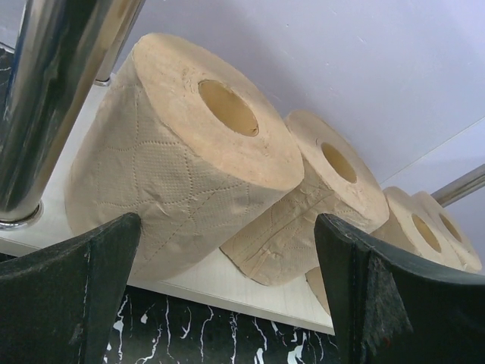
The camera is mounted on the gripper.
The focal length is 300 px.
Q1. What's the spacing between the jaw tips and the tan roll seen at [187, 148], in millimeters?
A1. Approx. 46 millimeters.

